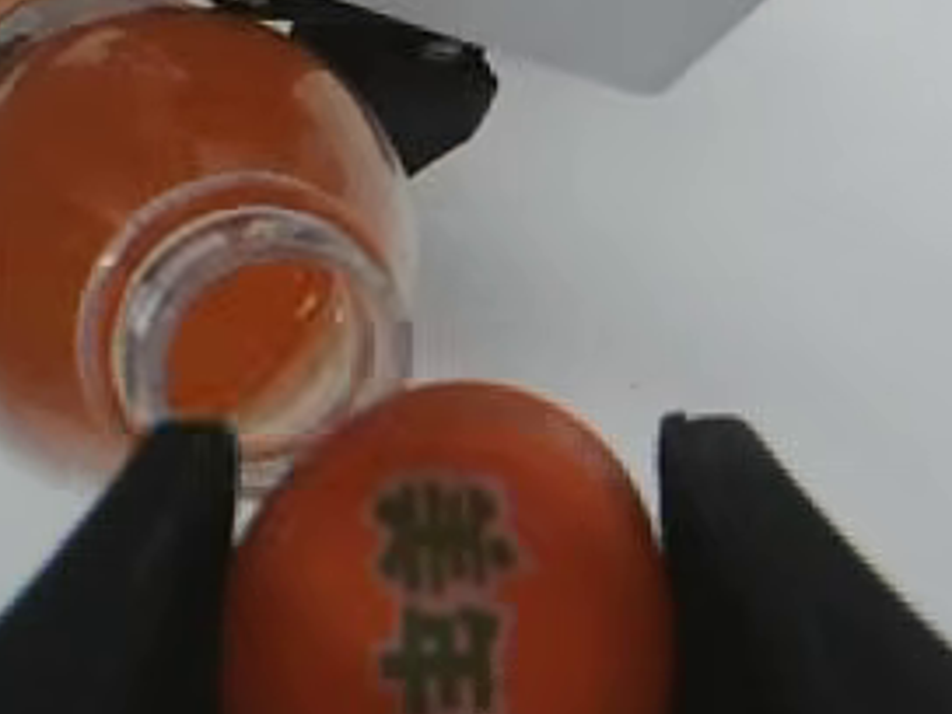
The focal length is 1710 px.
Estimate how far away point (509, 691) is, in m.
0.098
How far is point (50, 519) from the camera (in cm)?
38.2
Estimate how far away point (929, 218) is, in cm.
46.5
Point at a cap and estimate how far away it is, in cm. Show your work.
Pixel: (446, 635)
Endpoints: (225, 640), (670, 640)
Size in the image = 670 − 225 = 445 px
Actual size ≈ 2.7 cm
Depth = focal length × actual size ÷ size in the image = 1710 × 2.7 ÷ 445 = 10.4 cm
